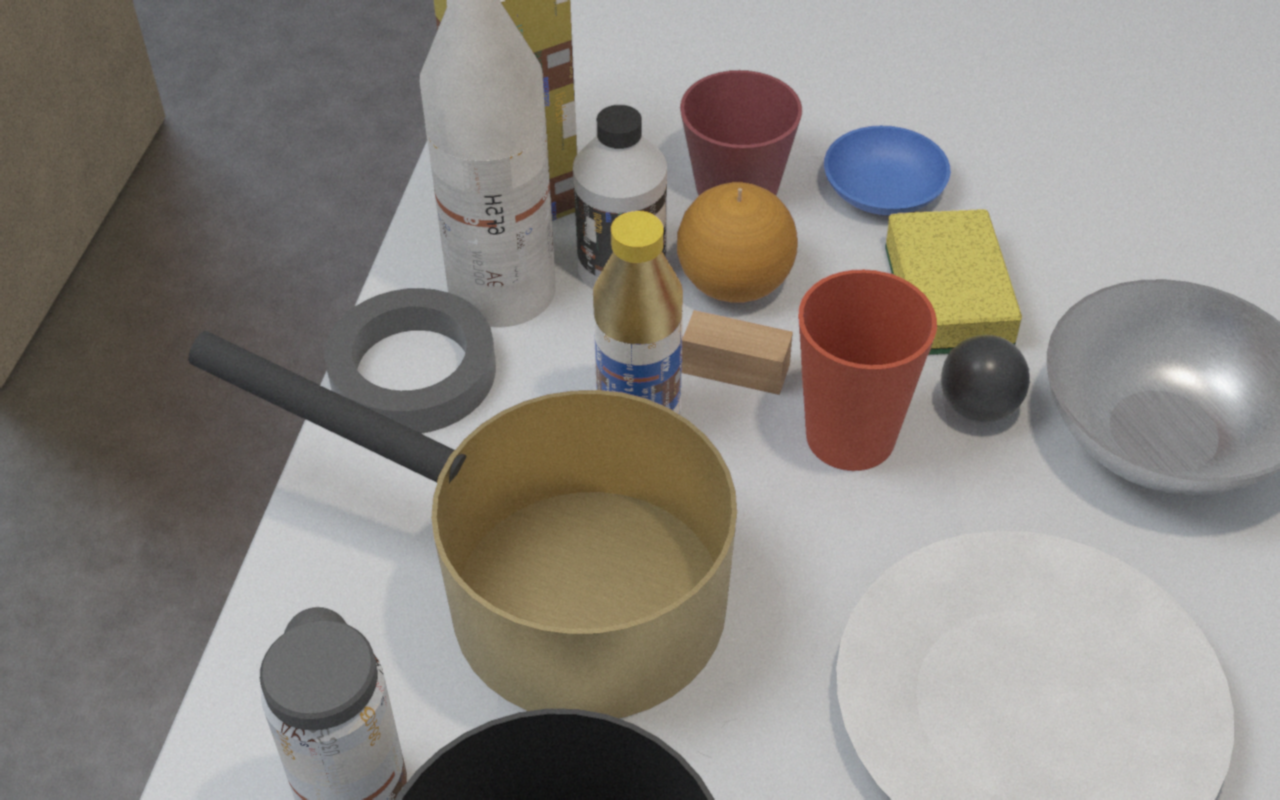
What depth would a depth sensor at the camera report for the spot at pixel 21,312 in cm? -> 221.8 centimeters
Work out how far the spot at pixel 351,128 is from the bowl near 1171,385. I need it in cm. -> 172.5 centimeters
please estimate depth for the cup near 863,333
I need it in cm. -> 103.6 centimeters
Give the depth of the spot at pixel 387,107 relative to the camera. I need it in cm. -> 258.6 centimeters
